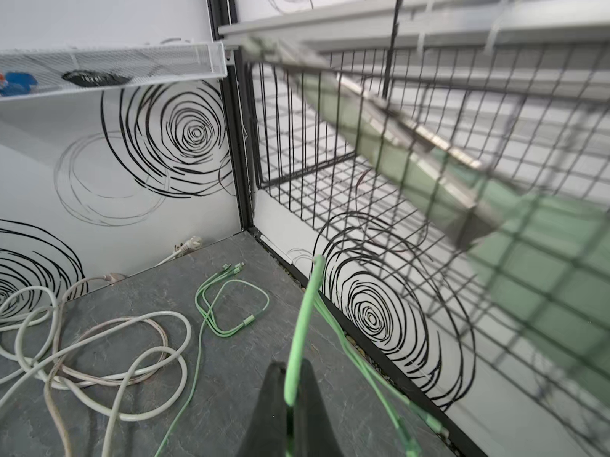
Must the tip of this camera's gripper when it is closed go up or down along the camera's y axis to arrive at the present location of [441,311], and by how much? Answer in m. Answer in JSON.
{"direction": "down", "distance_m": 0.052}

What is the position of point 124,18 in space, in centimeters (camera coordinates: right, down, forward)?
(-31.3, -34.1, 41.8)

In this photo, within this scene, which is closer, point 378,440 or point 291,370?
point 291,370

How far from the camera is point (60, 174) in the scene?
0.451m

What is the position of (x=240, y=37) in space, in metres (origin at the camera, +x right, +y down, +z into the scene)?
(-0.115, -0.316, 0.442)

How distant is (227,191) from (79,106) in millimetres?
336

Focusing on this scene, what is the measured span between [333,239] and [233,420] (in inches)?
12.06

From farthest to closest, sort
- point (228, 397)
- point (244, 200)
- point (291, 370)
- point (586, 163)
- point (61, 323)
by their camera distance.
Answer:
1. point (244, 200)
2. point (61, 323)
3. point (228, 397)
4. point (586, 163)
5. point (291, 370)

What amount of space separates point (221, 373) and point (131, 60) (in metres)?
0.515

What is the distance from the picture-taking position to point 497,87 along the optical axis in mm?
205

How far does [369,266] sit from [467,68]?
11.26 inches

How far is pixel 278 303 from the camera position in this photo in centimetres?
49.6

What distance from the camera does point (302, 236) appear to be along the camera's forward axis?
22.32 inches

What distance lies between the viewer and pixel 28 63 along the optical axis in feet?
1.125

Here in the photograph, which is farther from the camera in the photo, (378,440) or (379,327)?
(379,327)

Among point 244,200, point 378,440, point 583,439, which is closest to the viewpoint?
point 583,439

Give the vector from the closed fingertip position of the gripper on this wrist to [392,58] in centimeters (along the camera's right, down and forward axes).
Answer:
(8.8, -19.7, 14.8)

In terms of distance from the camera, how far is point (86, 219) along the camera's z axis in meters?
0.506

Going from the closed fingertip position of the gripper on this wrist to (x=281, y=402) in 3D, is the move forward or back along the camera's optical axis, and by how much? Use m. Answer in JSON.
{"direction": "back", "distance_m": 0.023}

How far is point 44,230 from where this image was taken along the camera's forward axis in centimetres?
46.9

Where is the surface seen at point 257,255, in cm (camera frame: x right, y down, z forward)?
(-11.6, 6.1, 60.5)

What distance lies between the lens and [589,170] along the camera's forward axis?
0.193m

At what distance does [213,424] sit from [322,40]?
47.6 centimetres

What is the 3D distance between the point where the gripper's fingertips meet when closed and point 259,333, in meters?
0.378

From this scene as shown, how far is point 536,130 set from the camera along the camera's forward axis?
0.674ft

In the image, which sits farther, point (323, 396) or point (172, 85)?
point (172, 85)

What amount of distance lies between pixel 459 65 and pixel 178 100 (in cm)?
51.8
